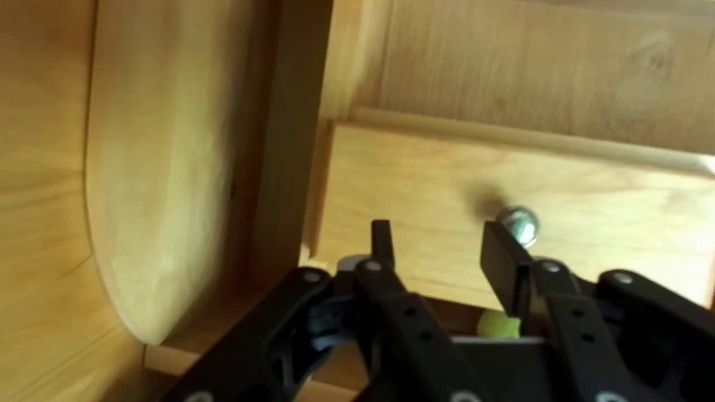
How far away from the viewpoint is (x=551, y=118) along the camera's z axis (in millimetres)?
350

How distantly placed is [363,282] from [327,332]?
1.8 centimetres

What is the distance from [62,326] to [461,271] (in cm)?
20.0

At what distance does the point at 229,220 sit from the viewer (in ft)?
1.11

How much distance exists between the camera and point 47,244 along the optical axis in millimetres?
185

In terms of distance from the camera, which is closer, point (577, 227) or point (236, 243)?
point (577, 227)

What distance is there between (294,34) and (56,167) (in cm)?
24.6

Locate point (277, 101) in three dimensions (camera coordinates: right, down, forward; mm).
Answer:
(-77, -94, 381)

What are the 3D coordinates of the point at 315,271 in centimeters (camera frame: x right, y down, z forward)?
(-1.3, 2.0, 12.0)

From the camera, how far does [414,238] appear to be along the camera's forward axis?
0.22m

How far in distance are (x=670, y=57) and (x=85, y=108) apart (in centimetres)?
41.4

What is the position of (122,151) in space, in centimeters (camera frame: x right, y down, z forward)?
(-12.2, -2.6, 21.1)

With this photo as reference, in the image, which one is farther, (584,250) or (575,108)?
(575,108)

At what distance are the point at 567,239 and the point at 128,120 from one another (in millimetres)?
232

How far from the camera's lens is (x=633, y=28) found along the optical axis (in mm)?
336

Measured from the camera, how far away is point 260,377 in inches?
3.30

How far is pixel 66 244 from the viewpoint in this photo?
194 millimetres

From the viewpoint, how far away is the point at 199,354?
0.875 feet

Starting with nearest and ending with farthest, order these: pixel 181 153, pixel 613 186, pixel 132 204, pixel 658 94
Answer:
pixel 613 186, pixel 132 204, pixel 181 153, pixel 658 94

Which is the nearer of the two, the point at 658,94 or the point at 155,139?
the point at 155,139

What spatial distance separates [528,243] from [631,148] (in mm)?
80

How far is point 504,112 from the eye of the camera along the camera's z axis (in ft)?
1.16

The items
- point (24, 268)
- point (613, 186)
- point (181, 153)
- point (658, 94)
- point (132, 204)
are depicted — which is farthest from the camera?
point (658, 94)
